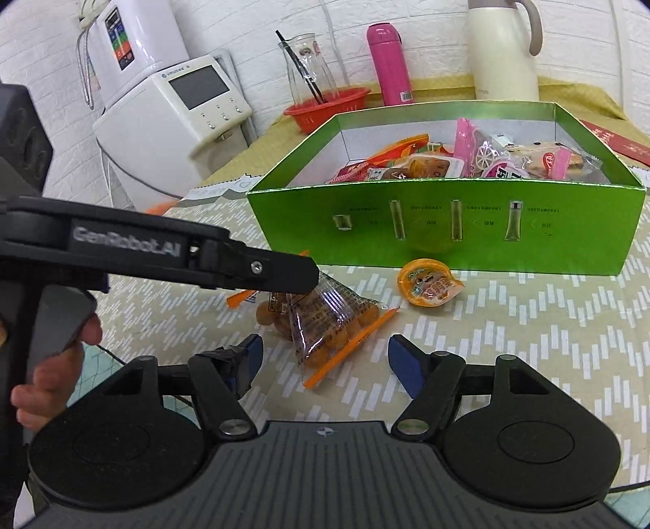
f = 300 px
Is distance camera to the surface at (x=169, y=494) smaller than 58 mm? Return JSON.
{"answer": true}
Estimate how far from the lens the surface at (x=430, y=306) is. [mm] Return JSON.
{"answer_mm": 163}
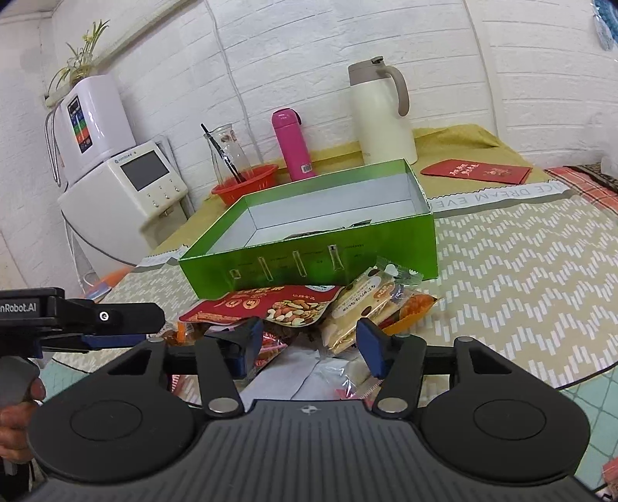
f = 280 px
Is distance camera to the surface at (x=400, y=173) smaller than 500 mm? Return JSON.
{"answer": true}
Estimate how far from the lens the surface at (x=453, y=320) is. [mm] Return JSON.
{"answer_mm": 209}
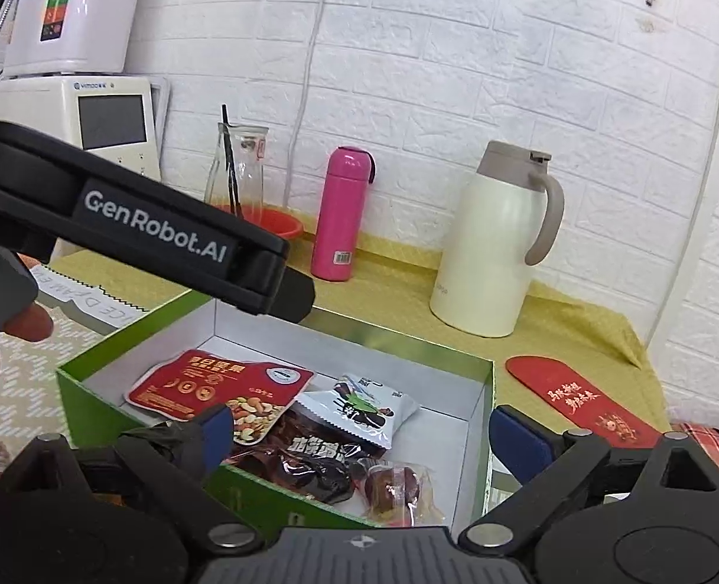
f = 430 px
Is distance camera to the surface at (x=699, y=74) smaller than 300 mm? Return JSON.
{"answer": false}
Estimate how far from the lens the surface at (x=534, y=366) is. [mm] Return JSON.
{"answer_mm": 526}
